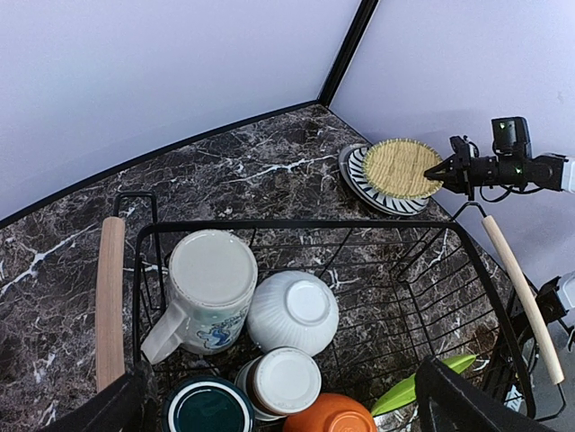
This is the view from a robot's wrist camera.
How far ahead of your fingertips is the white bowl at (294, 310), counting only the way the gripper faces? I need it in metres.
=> Around 0.194 m.
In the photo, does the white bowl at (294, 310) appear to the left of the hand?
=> No.
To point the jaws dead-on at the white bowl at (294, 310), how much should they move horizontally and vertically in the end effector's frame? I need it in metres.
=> Right by 0.012 m; down by 0.138 m.
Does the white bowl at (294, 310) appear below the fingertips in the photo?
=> No.
